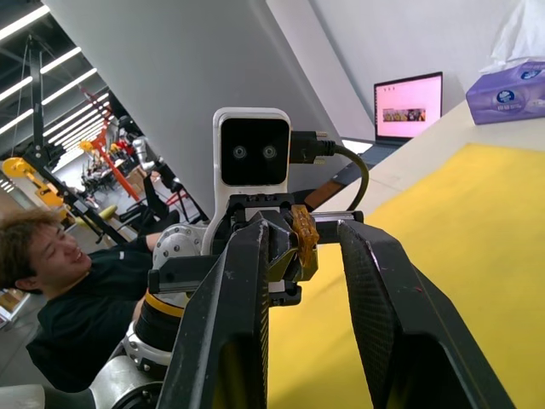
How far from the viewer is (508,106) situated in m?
0.539

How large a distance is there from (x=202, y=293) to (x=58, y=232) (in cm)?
106.1

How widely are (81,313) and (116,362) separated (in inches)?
29.15

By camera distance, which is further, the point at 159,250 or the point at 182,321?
the point at 159,250

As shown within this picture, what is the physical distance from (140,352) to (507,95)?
0.629m

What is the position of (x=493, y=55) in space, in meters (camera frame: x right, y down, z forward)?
(0.387, -0.256, 0.577)

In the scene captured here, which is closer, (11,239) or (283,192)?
(283,192)

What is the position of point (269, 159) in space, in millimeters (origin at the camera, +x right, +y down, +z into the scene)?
(-2, -25, 199)

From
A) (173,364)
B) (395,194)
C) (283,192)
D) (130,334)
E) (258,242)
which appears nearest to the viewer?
(173,364)

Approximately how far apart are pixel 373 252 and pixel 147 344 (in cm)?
25.9

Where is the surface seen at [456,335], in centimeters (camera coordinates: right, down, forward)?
(3.4, 2.4, 6.1)

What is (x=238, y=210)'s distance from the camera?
0.638 ft

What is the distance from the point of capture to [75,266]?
3.141 ft

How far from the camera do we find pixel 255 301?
6.4 cm

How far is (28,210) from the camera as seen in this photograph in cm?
91.4

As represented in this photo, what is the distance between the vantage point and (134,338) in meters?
0.272

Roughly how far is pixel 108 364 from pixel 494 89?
2.172ft

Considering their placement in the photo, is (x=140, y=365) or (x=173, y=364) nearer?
(x=173, y=364)

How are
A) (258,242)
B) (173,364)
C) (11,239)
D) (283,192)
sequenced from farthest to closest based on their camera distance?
(11,239) → (283,192) → (258,242) → (173,364)

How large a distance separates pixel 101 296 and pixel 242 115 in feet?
3.237

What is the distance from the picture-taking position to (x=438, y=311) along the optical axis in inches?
2.48

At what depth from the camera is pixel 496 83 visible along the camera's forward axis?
548 mm

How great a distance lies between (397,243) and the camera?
78 millimetres
